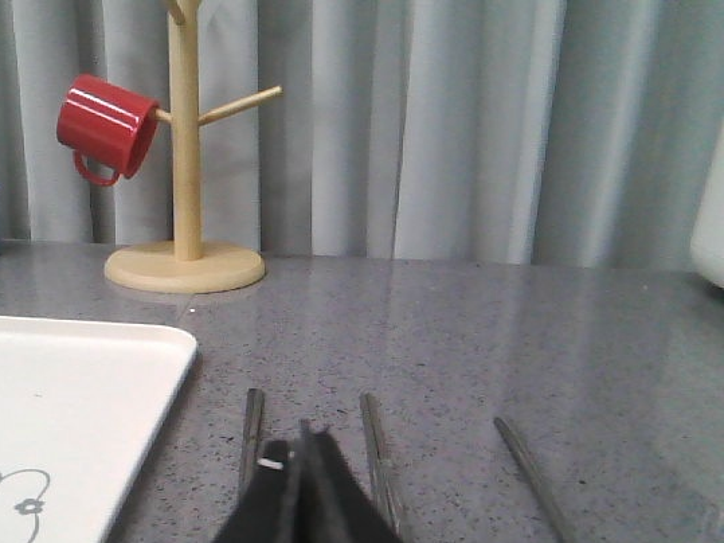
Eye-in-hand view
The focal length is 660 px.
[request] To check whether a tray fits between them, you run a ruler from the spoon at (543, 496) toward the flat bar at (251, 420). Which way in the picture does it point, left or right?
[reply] left
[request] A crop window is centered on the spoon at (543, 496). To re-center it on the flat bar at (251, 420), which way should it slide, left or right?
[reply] left
